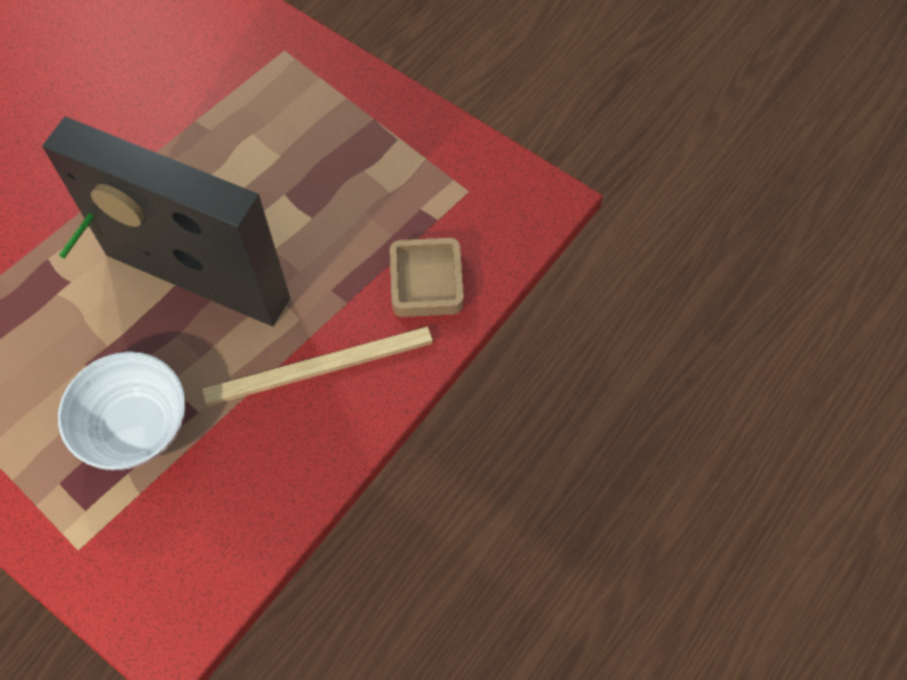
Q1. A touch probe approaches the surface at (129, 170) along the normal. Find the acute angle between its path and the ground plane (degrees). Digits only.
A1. 90

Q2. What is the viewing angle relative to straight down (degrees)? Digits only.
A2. 26

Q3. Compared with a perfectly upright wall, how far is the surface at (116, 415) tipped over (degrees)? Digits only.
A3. 89

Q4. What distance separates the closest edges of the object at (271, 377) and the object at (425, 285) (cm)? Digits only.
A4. 1.8

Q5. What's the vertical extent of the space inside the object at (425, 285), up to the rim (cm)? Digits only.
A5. 1.4

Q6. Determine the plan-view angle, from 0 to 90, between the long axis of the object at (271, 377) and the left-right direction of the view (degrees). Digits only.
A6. 17

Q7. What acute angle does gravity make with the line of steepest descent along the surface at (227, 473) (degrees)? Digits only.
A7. 90

